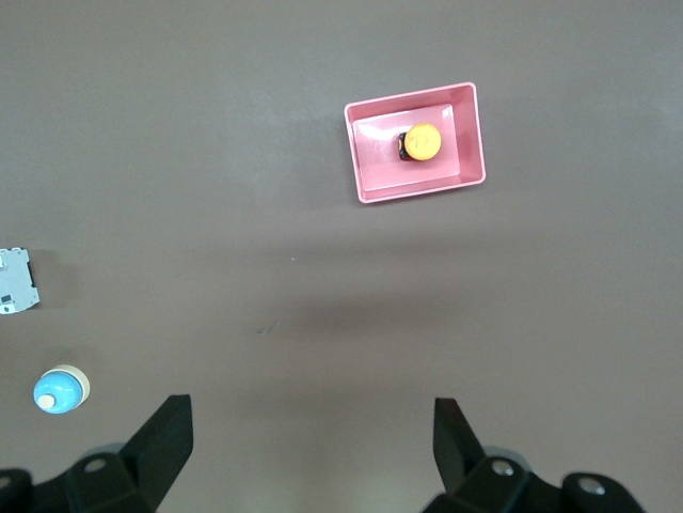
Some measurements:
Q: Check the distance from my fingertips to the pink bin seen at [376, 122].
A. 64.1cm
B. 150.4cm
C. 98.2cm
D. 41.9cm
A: D
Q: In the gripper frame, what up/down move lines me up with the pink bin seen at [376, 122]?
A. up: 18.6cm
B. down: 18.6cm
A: A
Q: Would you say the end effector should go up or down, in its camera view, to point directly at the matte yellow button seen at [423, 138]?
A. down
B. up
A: B
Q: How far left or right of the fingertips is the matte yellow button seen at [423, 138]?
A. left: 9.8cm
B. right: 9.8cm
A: B
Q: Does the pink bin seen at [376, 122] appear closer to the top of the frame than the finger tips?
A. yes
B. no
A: A
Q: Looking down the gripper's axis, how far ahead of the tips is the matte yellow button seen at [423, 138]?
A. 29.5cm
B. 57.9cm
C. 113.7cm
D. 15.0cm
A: A
